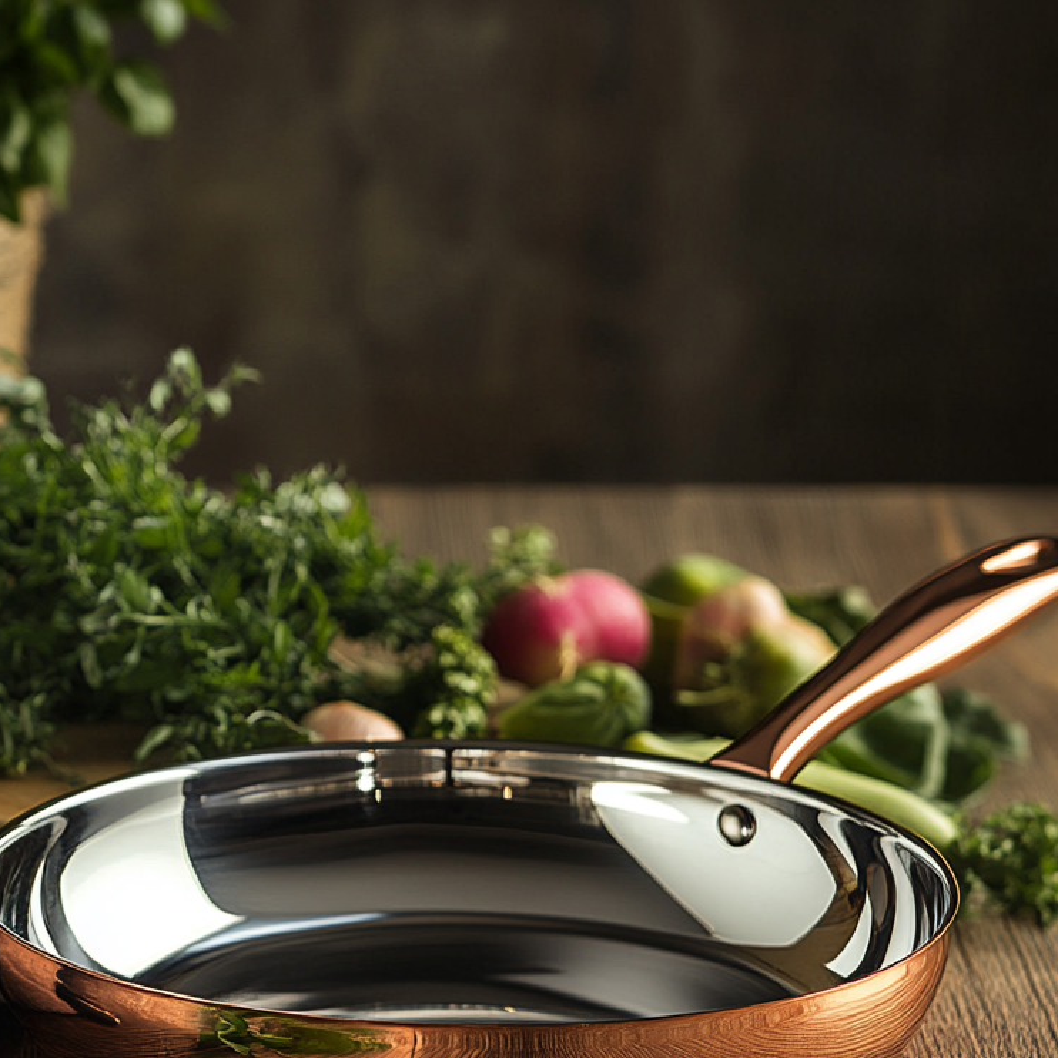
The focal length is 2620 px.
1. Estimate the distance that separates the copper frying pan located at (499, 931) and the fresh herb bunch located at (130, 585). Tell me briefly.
~184 mm
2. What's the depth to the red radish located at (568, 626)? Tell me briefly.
The camera is 993 mm from the red radish located at (568, 626).
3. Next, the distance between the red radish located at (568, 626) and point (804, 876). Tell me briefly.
Approximately 256 mm.
